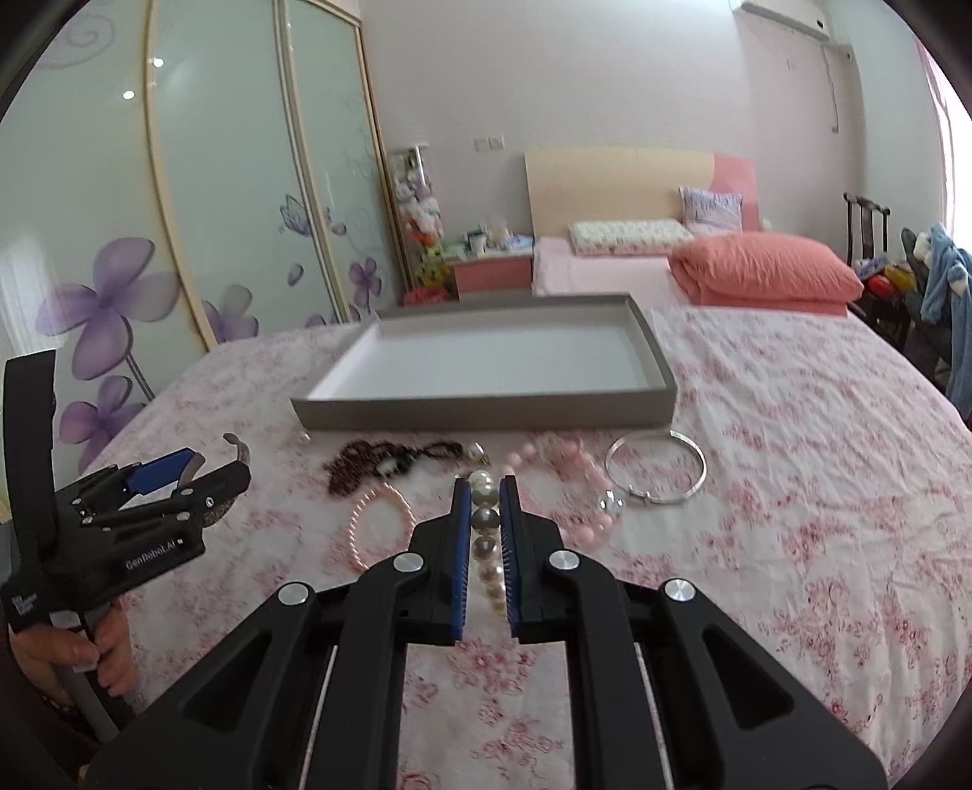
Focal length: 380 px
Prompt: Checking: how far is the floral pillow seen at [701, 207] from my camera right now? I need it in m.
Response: 1.688

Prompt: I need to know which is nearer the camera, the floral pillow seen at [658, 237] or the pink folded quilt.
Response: pink folded quilt

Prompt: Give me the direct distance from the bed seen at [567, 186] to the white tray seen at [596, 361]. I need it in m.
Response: 1.970

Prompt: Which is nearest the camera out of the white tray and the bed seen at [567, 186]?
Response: white tray

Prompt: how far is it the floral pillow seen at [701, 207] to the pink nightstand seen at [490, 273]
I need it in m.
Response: 1.305

